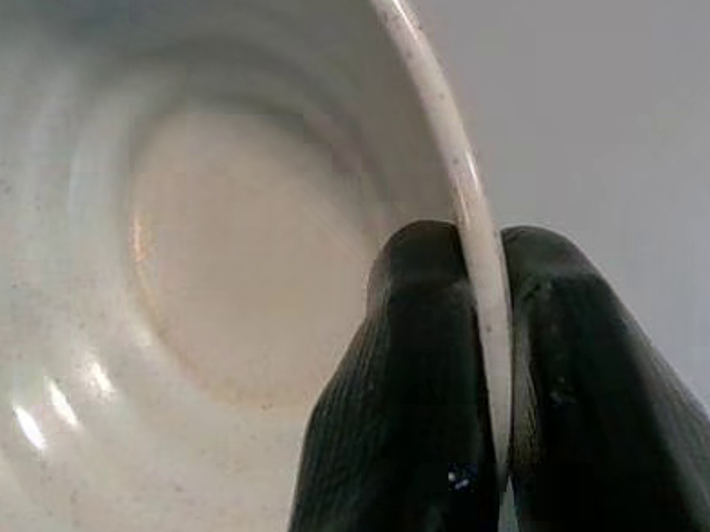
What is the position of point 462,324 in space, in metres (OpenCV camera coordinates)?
(0.010, 0.006, 0.071)

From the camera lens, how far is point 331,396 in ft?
0.228

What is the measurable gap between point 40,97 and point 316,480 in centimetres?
12.4

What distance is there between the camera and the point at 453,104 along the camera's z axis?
75mm

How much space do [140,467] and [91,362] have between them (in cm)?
2.6

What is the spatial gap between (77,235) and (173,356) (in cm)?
3.5

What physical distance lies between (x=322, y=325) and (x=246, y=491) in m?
0.041

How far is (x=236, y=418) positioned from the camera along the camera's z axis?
165 millimetres

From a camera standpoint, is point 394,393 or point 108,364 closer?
point 394,393

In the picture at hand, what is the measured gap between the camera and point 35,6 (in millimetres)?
143

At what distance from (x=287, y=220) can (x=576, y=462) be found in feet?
0.298

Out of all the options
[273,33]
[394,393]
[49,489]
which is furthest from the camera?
[49,489]

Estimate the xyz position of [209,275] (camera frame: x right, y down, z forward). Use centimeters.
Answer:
(-3.0, 0.2, 16.0)

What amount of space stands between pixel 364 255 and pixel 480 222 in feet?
0.201

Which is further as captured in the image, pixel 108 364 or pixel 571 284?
pixel 108 364

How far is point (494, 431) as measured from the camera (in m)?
0.076

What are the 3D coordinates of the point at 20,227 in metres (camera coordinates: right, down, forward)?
(-0.074, -0.009, 0.171)

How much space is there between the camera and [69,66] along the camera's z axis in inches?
5.99

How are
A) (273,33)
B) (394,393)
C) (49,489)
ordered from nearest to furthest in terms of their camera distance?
(394,393) → (273,33) → (49,489)

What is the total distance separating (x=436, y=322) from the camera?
2.76 inches

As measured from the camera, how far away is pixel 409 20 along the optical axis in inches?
2.82

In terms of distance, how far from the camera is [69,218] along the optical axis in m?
0.170

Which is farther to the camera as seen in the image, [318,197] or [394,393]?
[318,197]
